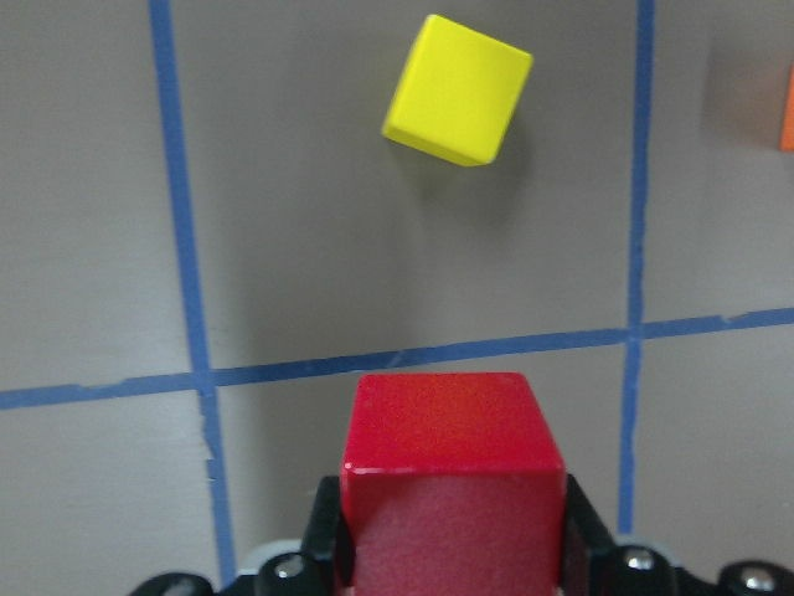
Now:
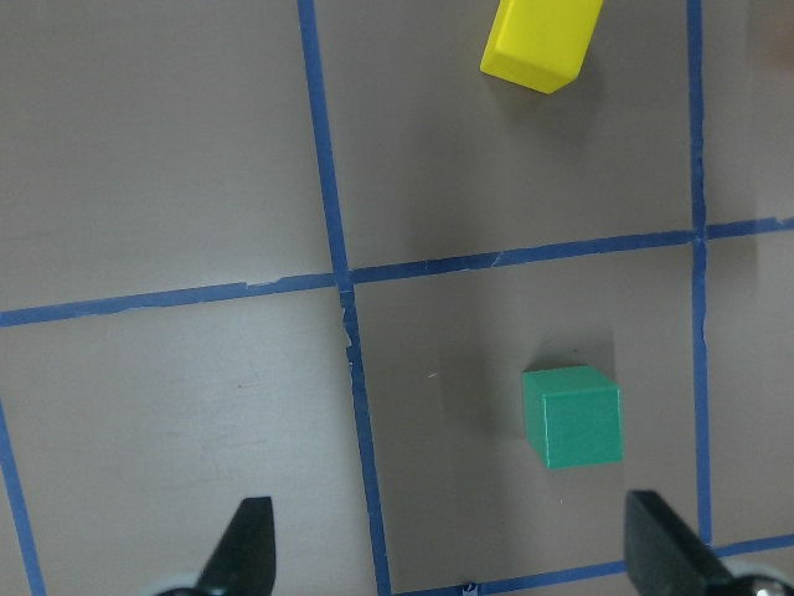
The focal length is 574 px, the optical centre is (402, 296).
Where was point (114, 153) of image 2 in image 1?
out of view
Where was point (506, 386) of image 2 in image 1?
hidden
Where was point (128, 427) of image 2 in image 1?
out of view
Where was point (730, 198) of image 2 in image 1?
[669, 290]
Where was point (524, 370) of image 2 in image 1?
hidden
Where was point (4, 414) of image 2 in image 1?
out of view
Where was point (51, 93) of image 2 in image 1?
out of view
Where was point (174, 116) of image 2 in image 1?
out of view
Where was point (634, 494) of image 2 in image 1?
on the gripper
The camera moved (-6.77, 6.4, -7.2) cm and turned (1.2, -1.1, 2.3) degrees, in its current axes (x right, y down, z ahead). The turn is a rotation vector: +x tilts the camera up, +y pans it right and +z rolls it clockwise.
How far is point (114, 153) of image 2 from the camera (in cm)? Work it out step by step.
In image 1: out of view, so can't triangulate
Depth ~ 36.2 cm
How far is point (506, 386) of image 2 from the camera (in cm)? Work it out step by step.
In image 1: hidden, so can't triangulate
Depth ~ 40.2 cm
